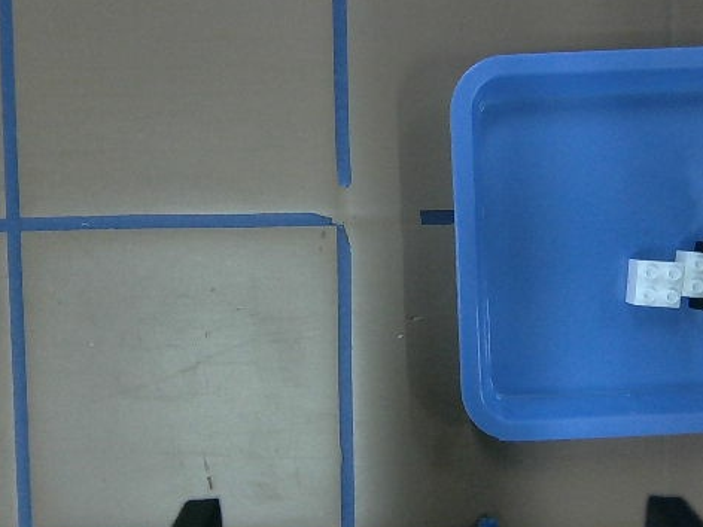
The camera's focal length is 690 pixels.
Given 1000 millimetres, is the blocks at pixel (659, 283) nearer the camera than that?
Yes.
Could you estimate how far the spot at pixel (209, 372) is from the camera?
Around 521 millimetres.
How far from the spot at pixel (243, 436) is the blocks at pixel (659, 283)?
Around 323 millimetres.
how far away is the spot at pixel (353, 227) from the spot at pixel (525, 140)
Around 140 millimetres.
